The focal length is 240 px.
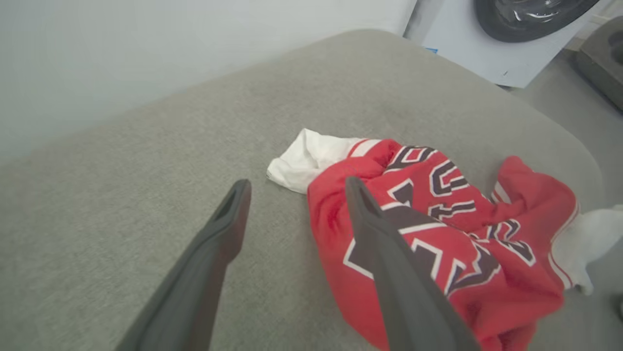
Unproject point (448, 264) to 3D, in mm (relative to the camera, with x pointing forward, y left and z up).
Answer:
(120, -71, -50)

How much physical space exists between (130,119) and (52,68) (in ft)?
0.560

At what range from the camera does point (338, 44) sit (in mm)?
436

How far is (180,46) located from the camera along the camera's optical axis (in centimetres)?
41.6

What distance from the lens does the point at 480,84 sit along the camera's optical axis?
40.7 centimetres

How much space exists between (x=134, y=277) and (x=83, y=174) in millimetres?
123

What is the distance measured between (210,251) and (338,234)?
0.087 m

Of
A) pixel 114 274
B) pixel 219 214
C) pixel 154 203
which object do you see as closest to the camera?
pixel 219 214

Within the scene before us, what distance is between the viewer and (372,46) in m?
0.443

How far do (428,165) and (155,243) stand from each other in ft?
0.681

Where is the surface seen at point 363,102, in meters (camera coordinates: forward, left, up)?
(0.316, -0.072, 0.087)

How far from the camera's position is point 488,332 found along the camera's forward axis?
12.2 centimetres

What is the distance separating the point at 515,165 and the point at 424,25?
880 mm

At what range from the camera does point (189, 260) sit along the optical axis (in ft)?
0.209

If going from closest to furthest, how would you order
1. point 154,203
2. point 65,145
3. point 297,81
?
point 154,203, point 65,145, point 297,81

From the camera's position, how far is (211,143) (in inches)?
9.68

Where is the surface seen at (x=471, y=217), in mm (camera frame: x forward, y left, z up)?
(184, -127, -39)

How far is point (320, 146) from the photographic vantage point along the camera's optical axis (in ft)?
0.753

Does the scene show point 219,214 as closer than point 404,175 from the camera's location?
Yes

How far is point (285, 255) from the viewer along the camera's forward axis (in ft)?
0.599

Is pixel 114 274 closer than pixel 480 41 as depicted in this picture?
Yes

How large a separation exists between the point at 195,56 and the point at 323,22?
0.357 meters

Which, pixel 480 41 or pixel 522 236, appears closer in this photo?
pixel 522 236
